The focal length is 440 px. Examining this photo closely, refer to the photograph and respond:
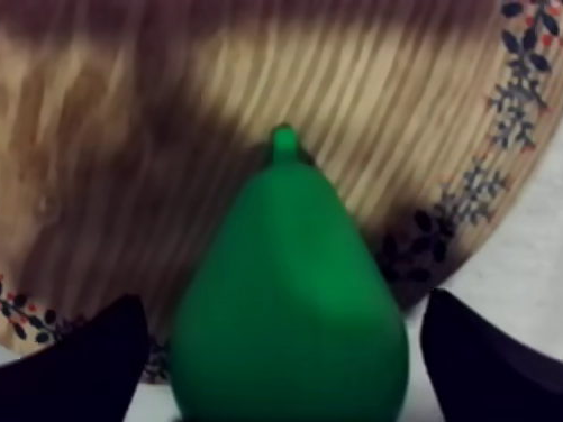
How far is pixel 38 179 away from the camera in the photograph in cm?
12.9

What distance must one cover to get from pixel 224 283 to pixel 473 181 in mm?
85

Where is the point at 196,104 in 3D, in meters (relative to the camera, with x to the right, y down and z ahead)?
(-0.025, -0.031, 0.125)

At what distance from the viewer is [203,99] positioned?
0.408ft

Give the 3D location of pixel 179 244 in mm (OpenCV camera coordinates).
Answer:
(-33, 11, 139)

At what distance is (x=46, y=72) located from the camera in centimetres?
11.8

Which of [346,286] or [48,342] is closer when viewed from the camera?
[346,286]

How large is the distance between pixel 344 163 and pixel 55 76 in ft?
0.31

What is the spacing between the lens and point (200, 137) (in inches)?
5.05

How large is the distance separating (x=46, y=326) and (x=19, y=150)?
2.58 inches

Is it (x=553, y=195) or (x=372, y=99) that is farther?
(x=553, y=195)

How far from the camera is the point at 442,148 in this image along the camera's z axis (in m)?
0.13

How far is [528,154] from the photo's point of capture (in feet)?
0.40

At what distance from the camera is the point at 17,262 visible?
0.14 m

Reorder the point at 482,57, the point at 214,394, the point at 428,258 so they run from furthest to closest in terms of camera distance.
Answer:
the point at 428,258, the point at 482,57, the point at 214,394

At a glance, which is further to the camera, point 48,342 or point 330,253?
point 48,342

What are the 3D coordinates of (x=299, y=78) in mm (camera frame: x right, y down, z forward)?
(5, -39, 123)

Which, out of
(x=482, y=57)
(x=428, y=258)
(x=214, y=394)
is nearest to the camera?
(x=214, y=394)

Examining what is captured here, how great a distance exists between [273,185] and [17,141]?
0.299 feet

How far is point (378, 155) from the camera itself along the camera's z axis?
5.06 inches

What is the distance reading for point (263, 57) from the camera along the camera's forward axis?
12.1 cm

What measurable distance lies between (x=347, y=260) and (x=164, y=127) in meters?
0.07

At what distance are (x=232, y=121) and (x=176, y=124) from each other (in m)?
0.02
